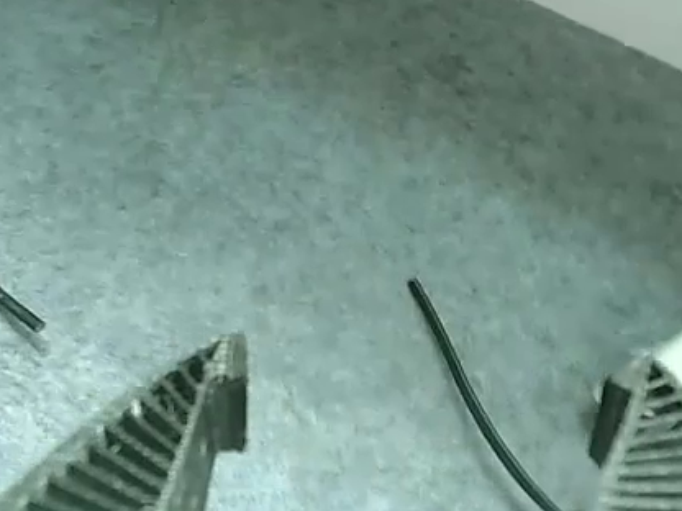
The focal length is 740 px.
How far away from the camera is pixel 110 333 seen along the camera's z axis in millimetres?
301

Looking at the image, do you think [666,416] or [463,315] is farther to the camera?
[463,315]

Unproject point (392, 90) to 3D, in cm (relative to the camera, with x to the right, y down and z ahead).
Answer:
(2.5, -7.8, 34.7)

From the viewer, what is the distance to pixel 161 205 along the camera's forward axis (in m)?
0.321

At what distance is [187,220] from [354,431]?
4.46 inches

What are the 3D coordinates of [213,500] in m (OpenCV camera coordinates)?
(-0.048, 0.091, 0.282)

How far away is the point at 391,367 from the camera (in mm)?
304

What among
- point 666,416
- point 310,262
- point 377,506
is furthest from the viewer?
point 310,262

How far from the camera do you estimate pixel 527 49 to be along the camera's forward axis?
0.358m

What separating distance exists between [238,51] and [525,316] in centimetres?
18.0

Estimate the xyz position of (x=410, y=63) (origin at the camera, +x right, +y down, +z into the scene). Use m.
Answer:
(0.034, -0.093, 0.353)

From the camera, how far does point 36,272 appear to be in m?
0.308

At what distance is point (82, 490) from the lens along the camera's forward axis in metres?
0.086

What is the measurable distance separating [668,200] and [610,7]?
3.86 inches

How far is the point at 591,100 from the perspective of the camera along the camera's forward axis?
0.351m

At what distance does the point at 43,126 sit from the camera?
33.1 centimetres

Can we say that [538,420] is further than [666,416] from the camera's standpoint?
Yes

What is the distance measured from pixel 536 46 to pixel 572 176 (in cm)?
7.0

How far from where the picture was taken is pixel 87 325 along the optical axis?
301 mm

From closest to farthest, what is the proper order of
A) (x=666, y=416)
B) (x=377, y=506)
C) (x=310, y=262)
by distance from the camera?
(x=666, y=416)
(x=377, y=506)
(x=310, y=262)

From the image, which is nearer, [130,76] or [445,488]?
[445,488]

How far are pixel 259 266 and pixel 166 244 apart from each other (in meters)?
0.041

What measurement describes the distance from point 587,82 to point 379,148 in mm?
106
